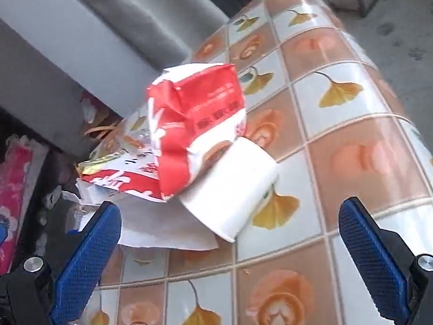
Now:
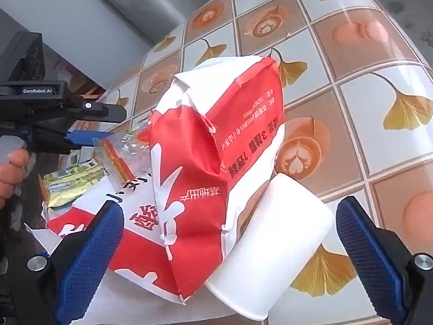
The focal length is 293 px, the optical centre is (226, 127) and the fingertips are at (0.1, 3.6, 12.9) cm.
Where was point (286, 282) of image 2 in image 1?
[246, 217]
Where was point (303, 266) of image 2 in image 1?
[261, 208]
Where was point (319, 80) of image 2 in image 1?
[280, 83]
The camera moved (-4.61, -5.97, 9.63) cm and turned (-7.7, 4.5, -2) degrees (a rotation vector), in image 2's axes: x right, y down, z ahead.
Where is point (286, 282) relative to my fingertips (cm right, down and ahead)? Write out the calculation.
Match in image 1: (246, 217)
Lens distortion: too large to triangulate
Estimated depth ~ 16.4 cm
Right of the camera ~ 3.8 cm
Down from the camera ~ 9.8 cm
From the fingertips = (right, down, depth) - fingertips = (3.8, 9.8, 16.4) - (0.1, 3.6, 12.9) = (3.7, 6.2, 3.5) cm
Would closing now pinch that exact spot? no
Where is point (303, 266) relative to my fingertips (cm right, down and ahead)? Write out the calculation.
Match in image 1: (261, 208)
Lens distortion: too large to triangulate
Estimated depth ~ 17.4 cm
Right of the camera ~ 5.1 cm
Down from the camera ~ 9.2 cm
From the fingertips = (right, down, depth) - fingertips = (5.1, 9.2, 17.4) - (0.1, 3.6, 12.9) = (5.0, 5.6, 4.5) cm
Would closing now pinch that exact spot? no
